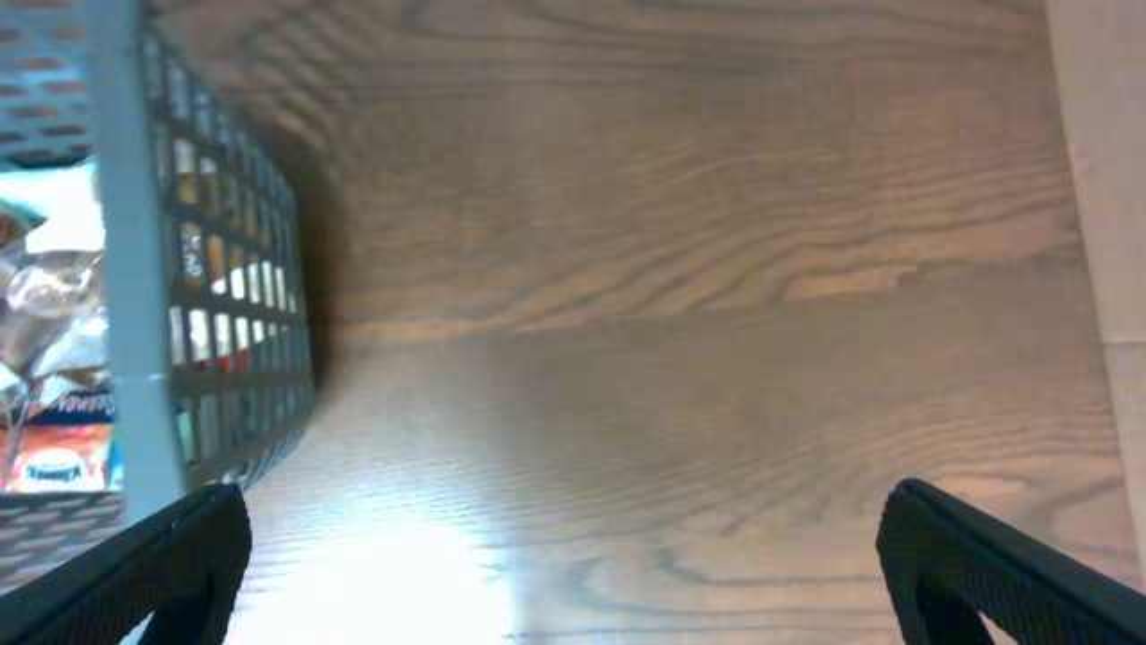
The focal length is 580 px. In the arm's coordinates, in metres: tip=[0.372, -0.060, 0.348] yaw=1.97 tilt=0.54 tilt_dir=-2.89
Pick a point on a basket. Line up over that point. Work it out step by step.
Basket: at (104, 95)
Going straight down, the gripper lands at: (529, 411)
Gap right in the image: about -0.135 m
Gap up in the image: about 0.110 m
Image right, in the arm's axes = (cos(yaw), sin(yaw)) = (cos(1.97), sin(1.97)) = (-0.389, 0.921)
Image up, in the arm's axes = (-sin(yaw), cos(yaw)) = (-0.921, -0.389)
Move = gap right * image right + gap up * image up = -0.135 * (-0.389, 0.921) + 0.110 * (-0.921, -0.389) = (-0.049, -0.167) m
Target = tip + move = (0.372, -0.060) + (-0.049, -0.167) = (0.323, -0.227) m
Length of the move = sqrt((-0.049)^2 + (-0.167)^2) = 0.174 m
Already lined up (within 0.02 m)? 0.174 >= 0.02, so no
